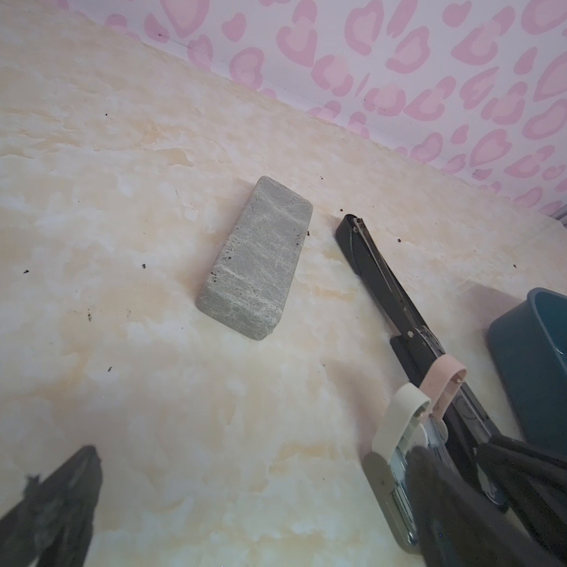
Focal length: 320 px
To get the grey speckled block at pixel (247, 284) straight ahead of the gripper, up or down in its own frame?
down
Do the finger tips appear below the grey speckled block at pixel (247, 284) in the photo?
yes
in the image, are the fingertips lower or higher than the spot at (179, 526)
higher
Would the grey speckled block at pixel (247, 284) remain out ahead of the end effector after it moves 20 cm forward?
no
